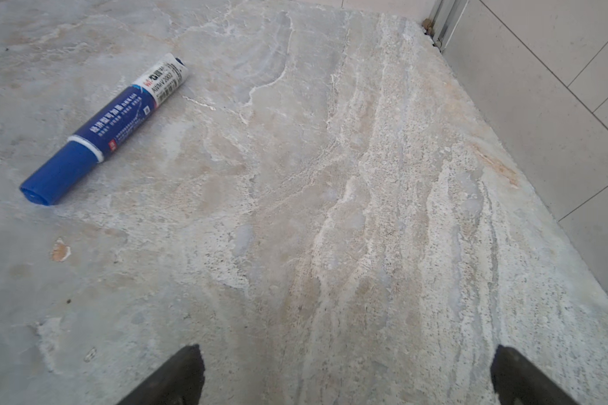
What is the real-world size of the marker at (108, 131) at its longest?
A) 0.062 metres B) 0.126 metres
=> B)
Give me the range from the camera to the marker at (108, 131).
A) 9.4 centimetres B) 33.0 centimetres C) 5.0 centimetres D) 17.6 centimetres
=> D)
